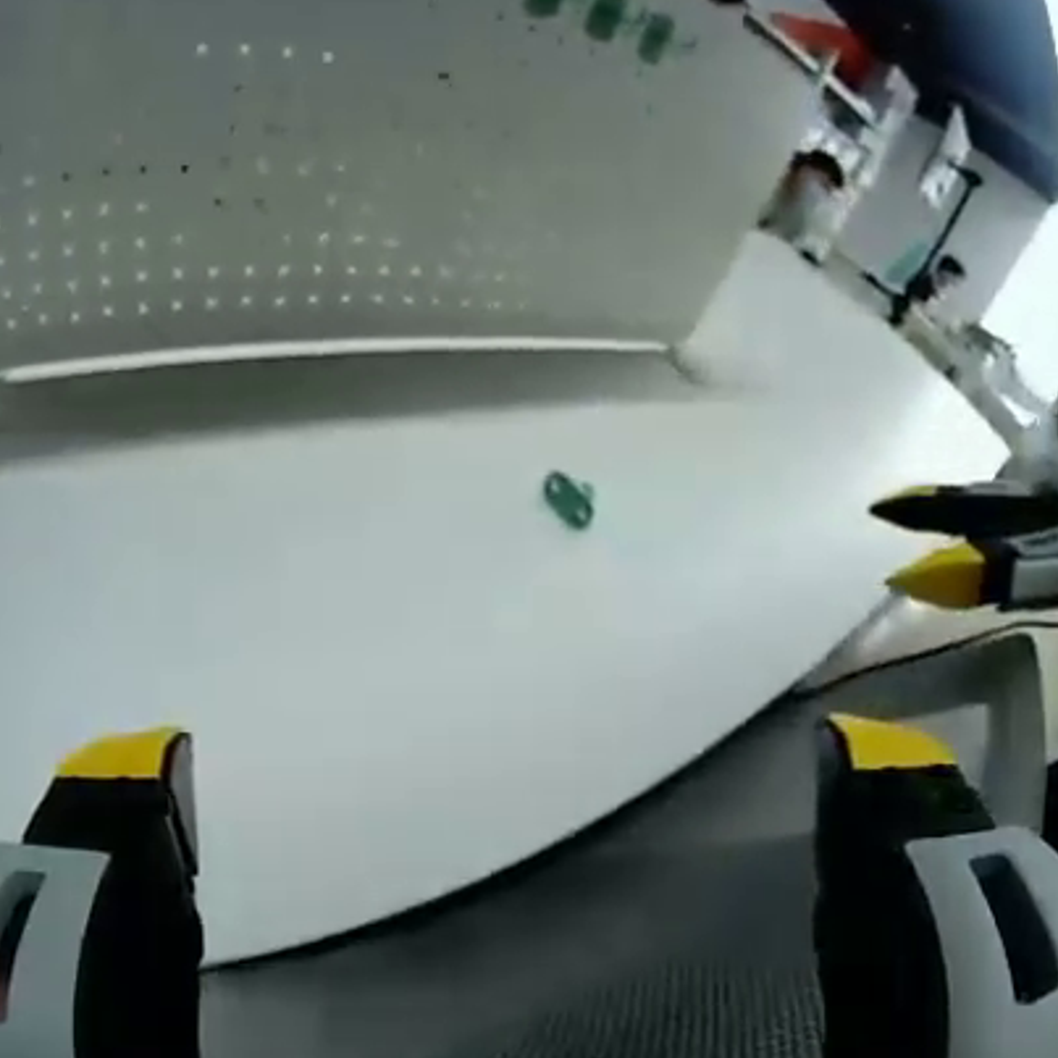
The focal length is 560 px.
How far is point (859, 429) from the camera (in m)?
0.720
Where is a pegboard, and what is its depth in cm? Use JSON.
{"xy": [311, 122], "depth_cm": 28.4}
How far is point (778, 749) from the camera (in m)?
0.301
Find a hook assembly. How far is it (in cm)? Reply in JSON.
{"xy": [568, 502], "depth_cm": 38.0}
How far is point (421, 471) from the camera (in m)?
0.373
